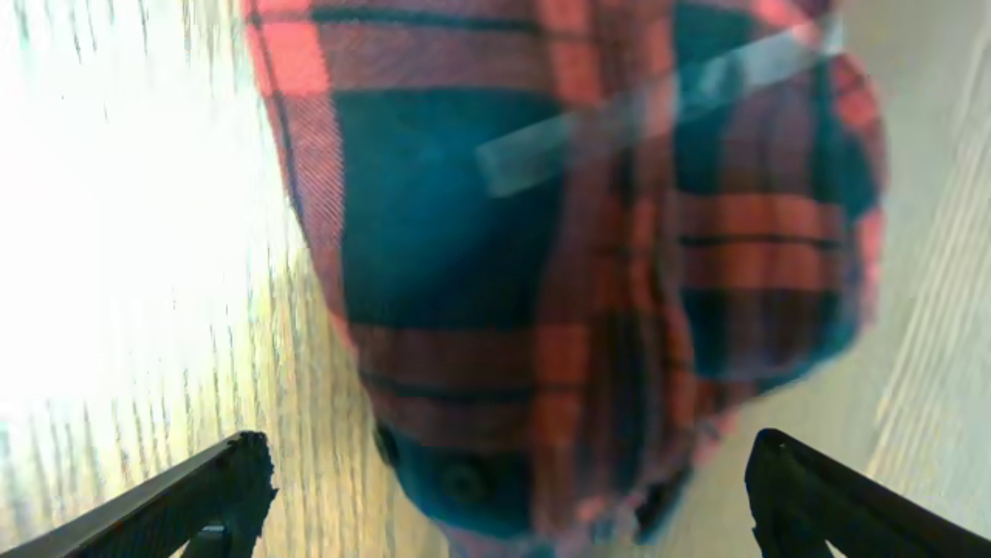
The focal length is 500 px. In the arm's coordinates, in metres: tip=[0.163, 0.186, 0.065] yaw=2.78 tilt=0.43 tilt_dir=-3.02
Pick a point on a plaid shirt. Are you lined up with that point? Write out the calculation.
Plaid shirt: at (573, 312)
Going straight down, the gripper lands at: (465, 414)
Error right in the image ≈ 0.025 m
Error up in the image ≈ 0.021 m
Image right, in the arm's axes = (cos(yaw), sin(yaw)) = (cos(2.78), sin(2.78)) = (-0.935, 0.354)
Image up, in the arm's axes = (-sin(yaw), cos(yaw)) = (-0.354, -0.935)
Move = error right · image right + error up · image up = 0.025 · (-0.935, 0.354) + 0.021 · (-0.354, -0.935) = (-0.031, -0.011) m
New position = tip + move = (0.163, 0.186) + (-0.031, -0.011) = (0.132, 0.175) m
Distance to move = √((-0.031)² + (-0.011)²) = 0.033 m
Lined up (within 0.02 m)? 0.033 ≥ 0.02, so no
